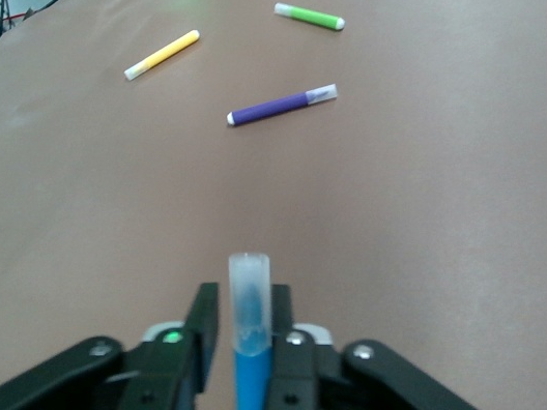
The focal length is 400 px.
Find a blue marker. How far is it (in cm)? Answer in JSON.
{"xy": [257, 112], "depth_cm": 47.3}
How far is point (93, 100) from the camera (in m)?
0.593
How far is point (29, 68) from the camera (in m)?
0.716
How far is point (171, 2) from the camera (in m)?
0.770
